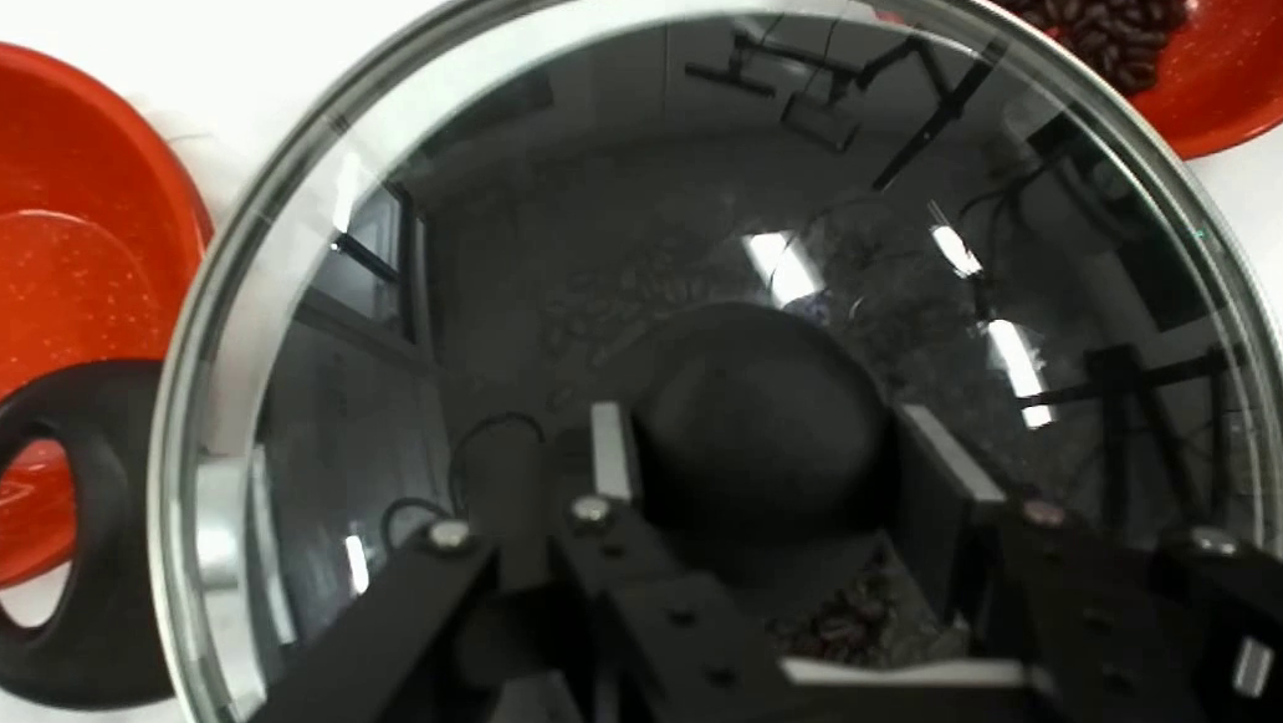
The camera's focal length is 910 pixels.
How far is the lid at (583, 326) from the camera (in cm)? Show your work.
True size ≈ 24.3 cm
Edge pixels: (165, 381), (1229, 243)
Size in the image = √((1229 − 165)² + (381 − 243)²) = 1073 px
Distance from the camera = focal length × true size ÷ size in the image = 910 × 24.3 ÷ 1073 = 20.6 cm
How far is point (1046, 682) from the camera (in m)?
0.091
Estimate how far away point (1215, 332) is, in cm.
20.9
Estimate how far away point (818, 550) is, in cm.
15.6
